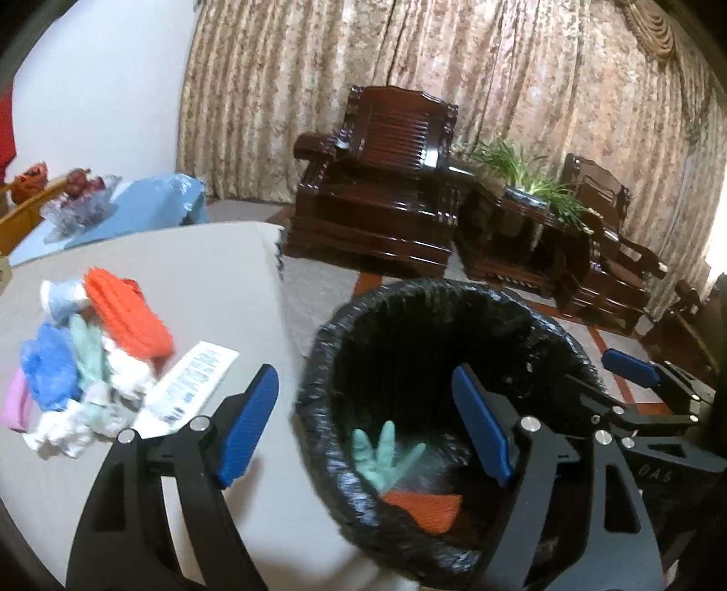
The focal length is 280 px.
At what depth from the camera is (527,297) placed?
146.5cm

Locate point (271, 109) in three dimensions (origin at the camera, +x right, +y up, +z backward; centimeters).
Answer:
(-71.7, 142.4, -168.0)

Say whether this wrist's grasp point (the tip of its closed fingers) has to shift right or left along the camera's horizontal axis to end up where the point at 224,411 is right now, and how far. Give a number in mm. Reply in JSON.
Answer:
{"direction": "left", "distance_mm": 44}

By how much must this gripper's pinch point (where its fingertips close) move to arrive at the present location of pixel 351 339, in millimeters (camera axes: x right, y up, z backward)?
(-14, -4, -129)

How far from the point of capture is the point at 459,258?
67.24 inches

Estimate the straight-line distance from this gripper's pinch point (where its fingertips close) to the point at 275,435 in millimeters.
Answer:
115

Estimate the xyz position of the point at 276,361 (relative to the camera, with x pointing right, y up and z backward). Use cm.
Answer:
(-8.4, -5.9, -25.0)

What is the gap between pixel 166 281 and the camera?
0.309m

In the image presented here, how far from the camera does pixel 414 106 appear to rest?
146.4 cm

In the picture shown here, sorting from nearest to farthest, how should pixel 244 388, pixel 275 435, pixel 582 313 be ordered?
1. pixel 275 435
2. pixel 244 388
3. pixel 582 313

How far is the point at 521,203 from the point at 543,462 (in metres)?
1.566

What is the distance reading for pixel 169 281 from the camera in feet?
1.017

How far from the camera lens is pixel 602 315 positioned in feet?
4.312

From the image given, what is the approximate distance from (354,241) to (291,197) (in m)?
1.102

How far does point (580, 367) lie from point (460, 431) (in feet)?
0.751

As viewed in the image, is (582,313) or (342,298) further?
(582,313)

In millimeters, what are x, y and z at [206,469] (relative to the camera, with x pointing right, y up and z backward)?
(-38, -40, -49)

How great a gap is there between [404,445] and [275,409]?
11.13 inches

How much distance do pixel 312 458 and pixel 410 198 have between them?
140.3 centimetres

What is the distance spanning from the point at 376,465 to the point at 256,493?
0.252 m

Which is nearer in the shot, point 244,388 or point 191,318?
point 244,388

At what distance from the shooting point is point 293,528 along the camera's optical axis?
132 millimetres

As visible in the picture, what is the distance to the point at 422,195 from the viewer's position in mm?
1530

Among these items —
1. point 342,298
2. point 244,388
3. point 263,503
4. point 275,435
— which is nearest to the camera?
point 263,503

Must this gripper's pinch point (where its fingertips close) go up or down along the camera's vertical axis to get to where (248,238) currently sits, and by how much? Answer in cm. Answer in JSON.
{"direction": "up", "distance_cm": 13.4}

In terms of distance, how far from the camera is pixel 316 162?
1.226 m
